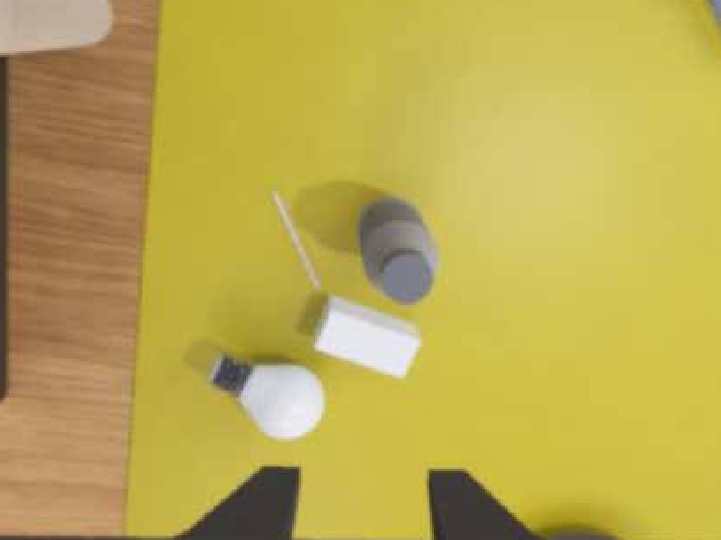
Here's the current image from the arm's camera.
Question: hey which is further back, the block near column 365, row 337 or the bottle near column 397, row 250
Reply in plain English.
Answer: Of the pair the block near column 365, row 337 and the bottle near column 397, row 250, the one farther out is the block.

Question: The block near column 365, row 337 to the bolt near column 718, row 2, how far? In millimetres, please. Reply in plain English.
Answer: The segment joining the block near column 365, row 337 and the bolt near column 718, row 2 has a length of 313 mm.

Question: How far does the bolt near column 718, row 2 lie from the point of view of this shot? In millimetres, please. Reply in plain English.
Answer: The scene depth at the bolt near column 718, row 2 is 436 mm.

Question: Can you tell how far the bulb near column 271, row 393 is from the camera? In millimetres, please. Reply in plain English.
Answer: From the look of it, the bulb near column 271, row 393 is 479 mm from the camera.

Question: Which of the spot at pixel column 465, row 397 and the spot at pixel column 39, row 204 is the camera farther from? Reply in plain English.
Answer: Between the spot at pixel column 465, row 397 and the spot at pixel column 39, row 204, the more distant from the lens is the spot at pixel column 39, row 204.

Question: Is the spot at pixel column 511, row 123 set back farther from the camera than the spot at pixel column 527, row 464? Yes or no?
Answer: No.

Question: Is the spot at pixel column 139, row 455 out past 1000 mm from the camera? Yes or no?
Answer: No.

